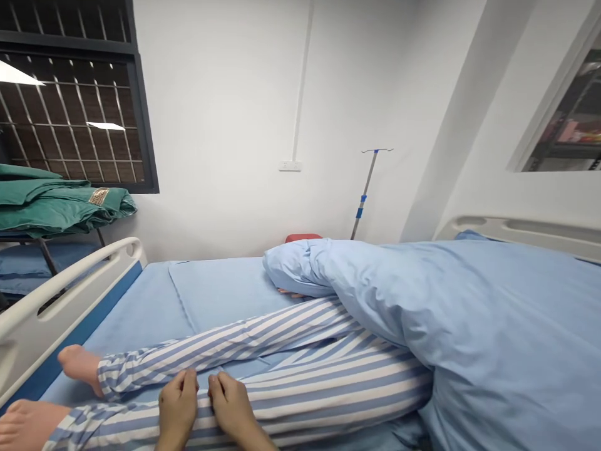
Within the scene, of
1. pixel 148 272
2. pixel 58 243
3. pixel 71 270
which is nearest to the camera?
pixel 71 270

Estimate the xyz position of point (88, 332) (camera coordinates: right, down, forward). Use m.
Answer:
(-0.652, 0.446, 0.453)

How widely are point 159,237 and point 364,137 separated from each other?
1870mm

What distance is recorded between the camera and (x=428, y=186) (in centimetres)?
160.8

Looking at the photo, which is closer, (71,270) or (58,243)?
(71,270)

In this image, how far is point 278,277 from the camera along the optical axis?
81.8 centimetres

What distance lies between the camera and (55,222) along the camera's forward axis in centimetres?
59.3

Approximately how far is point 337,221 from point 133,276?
162.1 centimetres

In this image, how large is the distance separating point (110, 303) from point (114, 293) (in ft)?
0.161

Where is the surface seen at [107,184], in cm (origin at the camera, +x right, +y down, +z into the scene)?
(-146.8, -42.6, 116.1)

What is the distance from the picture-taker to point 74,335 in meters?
0.401

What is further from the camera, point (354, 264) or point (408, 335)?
point (354, 264)

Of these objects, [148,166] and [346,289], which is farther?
[148,166]

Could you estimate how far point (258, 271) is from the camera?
99.0 cm

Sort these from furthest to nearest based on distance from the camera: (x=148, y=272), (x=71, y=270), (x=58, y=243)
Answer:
(x=58, y=243)
(x=148, y=272)
(x=71, y=270)

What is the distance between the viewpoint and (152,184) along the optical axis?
1.182 m

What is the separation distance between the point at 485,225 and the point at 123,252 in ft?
6.985

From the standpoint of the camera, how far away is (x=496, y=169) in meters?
1.587

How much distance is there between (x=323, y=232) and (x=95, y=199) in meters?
1.846

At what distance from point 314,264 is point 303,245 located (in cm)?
15.4

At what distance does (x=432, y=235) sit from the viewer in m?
1.889

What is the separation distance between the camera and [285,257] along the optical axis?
31.60 inches

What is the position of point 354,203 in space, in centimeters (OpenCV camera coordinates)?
(40.2, -22.7, 173.6)
